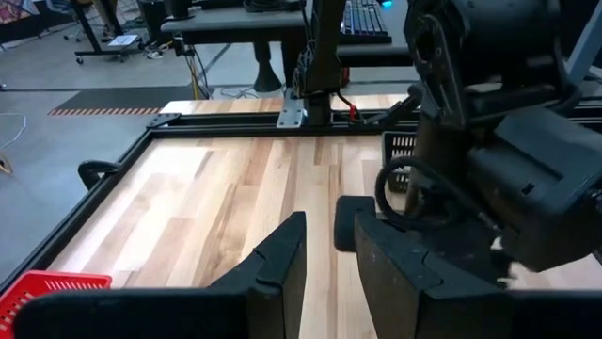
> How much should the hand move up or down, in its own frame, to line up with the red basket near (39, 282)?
Down 18.4 cm.
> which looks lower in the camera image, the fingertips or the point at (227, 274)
The point at (227, 274).
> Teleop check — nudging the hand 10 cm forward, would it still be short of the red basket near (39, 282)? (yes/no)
Yes.
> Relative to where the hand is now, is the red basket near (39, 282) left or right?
left
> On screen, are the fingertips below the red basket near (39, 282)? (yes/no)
No.
